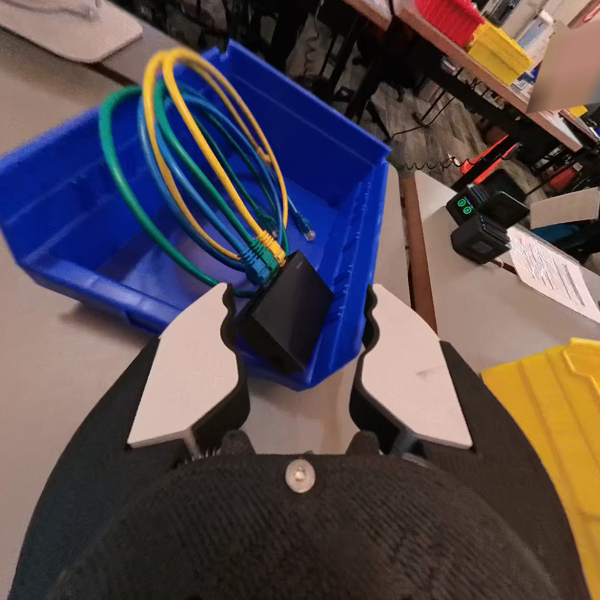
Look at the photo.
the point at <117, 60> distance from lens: 33.5cm.
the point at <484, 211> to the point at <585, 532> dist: 41.2cm.
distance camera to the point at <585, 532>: 21.3cm.
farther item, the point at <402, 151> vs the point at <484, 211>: The point at <402, 151>.
